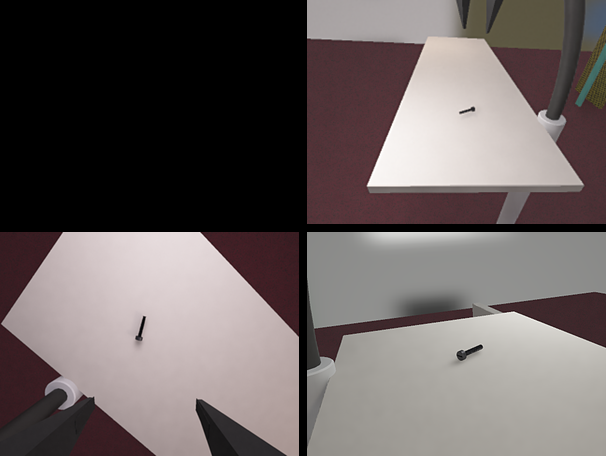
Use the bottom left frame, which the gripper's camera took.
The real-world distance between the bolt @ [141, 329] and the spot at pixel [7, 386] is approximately 74.2 in.
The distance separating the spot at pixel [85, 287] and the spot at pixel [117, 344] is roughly 6.4 in.
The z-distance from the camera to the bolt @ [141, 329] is 14.6 in.
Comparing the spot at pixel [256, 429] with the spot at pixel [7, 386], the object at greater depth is the spot at pixel [7, 386].
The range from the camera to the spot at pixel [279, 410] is 15.8 in.
